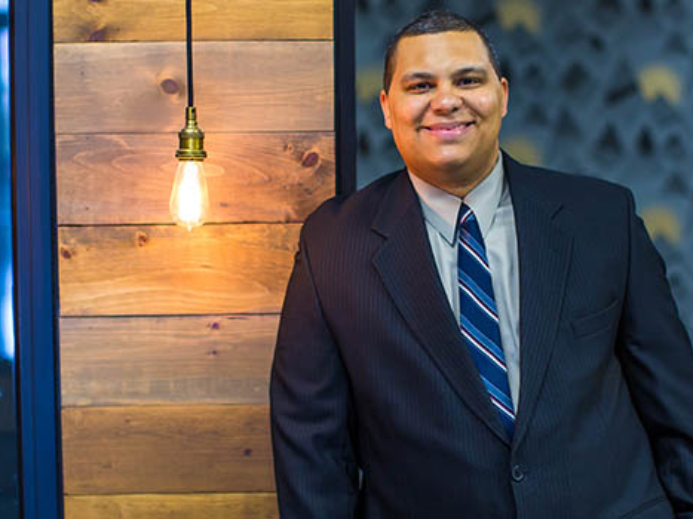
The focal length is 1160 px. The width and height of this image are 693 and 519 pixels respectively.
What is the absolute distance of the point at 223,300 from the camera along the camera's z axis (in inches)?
87.2

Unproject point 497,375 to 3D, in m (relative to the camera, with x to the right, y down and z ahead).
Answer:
(0.24, 0.18, 1.79)

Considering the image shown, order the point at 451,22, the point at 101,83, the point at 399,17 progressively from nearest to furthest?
the point at 451,22 < the point at 101,83 < the point at 399,17

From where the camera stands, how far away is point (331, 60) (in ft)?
7.15

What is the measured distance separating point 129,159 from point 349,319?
0.63 m

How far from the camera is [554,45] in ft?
15.7

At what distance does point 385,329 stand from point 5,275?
34.1 inches

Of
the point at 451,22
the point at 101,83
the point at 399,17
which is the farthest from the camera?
the point at 399,17

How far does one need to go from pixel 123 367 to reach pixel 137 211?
0.98 ft

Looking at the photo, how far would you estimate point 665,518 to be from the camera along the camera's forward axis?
182cm

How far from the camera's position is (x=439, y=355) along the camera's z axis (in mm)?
1767

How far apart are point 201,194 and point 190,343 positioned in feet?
1.12

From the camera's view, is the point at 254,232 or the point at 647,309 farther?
the point at 254,232

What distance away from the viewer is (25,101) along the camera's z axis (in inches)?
86.0

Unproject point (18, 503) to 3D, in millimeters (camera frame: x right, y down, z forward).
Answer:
(-643, 479, 2302)

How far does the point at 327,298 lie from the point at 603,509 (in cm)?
54

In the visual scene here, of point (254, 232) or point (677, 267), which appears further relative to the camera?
point (677, 267)

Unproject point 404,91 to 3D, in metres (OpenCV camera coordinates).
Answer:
(0.09, -0.26, 1.79)

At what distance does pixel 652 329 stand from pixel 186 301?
34.7 inches

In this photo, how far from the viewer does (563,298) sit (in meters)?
1.79

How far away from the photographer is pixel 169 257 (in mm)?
2213

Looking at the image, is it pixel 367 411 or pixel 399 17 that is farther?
pixel 399 17

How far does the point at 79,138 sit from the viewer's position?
86.3 inches
